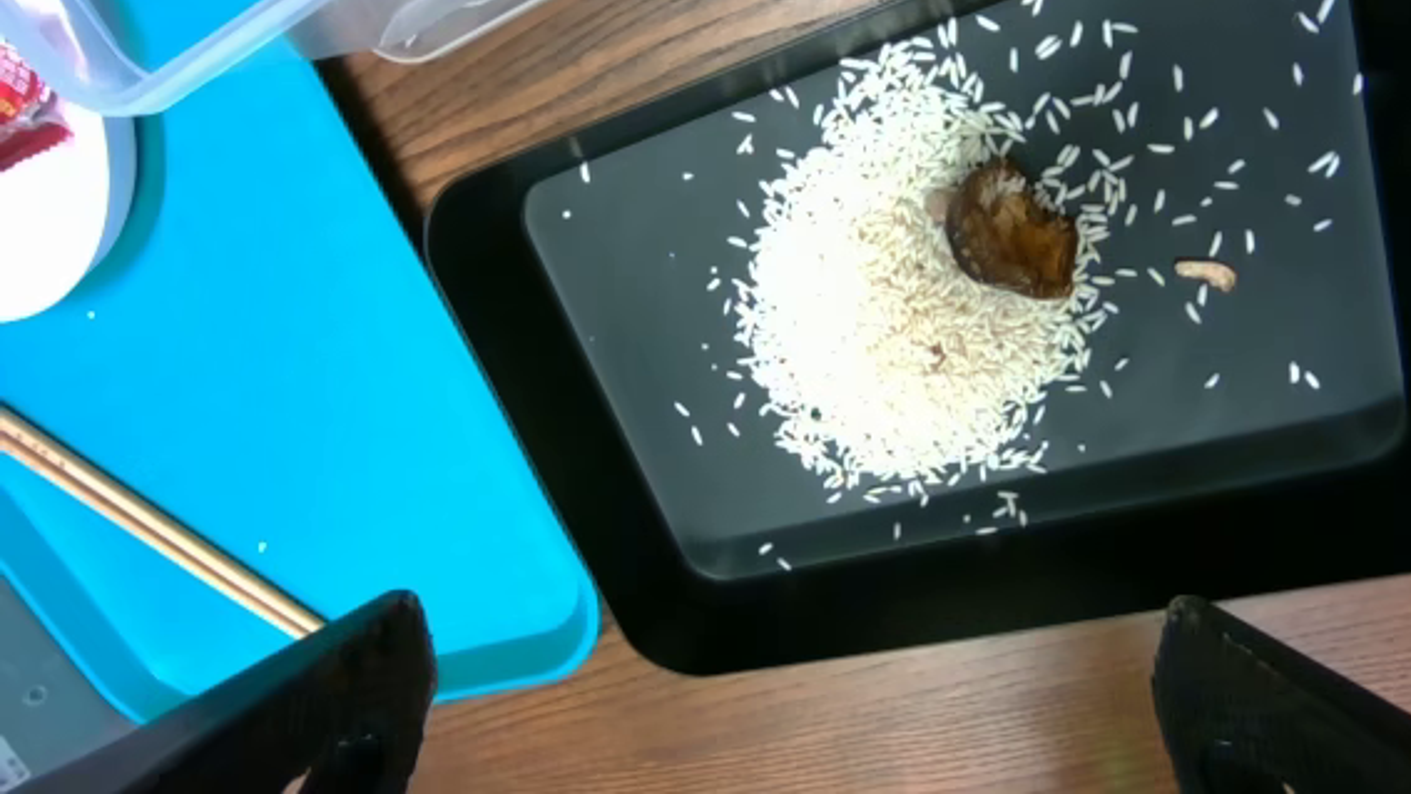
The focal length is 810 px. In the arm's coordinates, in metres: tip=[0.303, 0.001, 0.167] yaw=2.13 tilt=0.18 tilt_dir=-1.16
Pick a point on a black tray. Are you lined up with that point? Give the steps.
Black tray: at (1285, 486)
Going straight down, the gripper lands at: (892, 244)
Error right in the image ≈ 0.129 m
Error up in the image ≈ -0.071 m
Image right, in the arm's axes = (cos(yaw), sin(yaw)) = (cos(2.13), sin(2.13)) = (-0.531, 0.848)
Image up, in the arm's axes = (-sin(yaw), cos(yaw)) = (-0.848, -0.531)
Move = error right × image right + error up × image up = 0.129 × (-0.531, 0.848) + (-0.071) × (-0.848, -0.531) = (-0.008, 0.147) m
Goal = tip + move = (0.303, 0.001) + (-0.008, 0.147) = (0.295, 0.148) m
Distance to move = √((-0.008)² + 0.147²) = 0.147 m
Lined up (within 0.02 m)? 0.147 ≥ 0.02, so no
